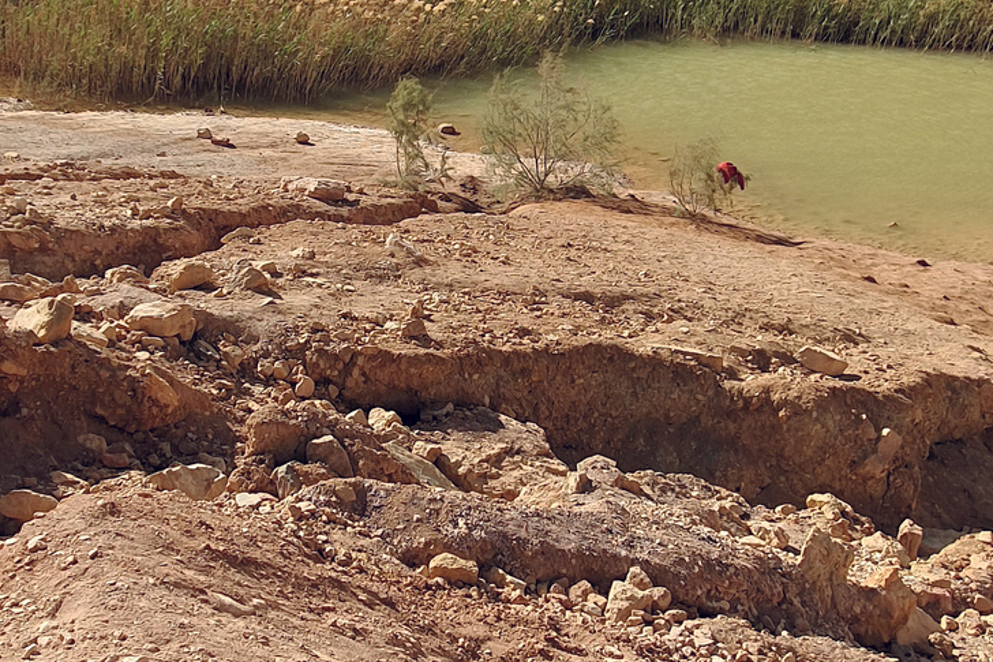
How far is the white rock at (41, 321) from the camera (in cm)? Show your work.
Endpoints: (9, 320), (72, 320)
True span ≈ 13.3 cm
Span in pixels = 72 − 9 = 63 px
Focal length ≈ 1390 px
Depth = focal length × true span / span in pixels = 1390 × 13.3 / 63 = 293.4 cm
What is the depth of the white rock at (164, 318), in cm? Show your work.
Endpoints: (127, 315), (196, 326)
True span ≈ 16.5 cm
Span in pixels = √((196 − 127)² + (326 − 315)²) = 70 px
Depth = focal length × true span / span in pixels = 1390 × 16.5 / 70 = 327.6 cm
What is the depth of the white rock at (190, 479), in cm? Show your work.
Endpoints: (152, 474), (221, 492)
True span ≈ 13.9 cm
Span in pixels = √((221 − 152)² + (492 − 474)²) = 71 px
Depth = focal length × true span / span in pixels = 1390 × 13.9 / 71 = 272.1 cm
